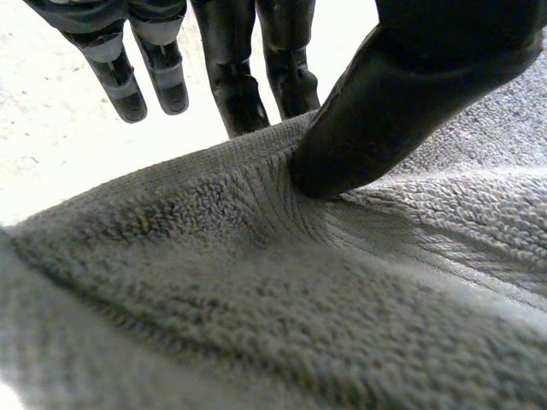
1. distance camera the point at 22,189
That's 17.6 in.
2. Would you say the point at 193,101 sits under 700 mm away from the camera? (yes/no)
Yes
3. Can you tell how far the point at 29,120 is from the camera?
The depth is 17.5 in.
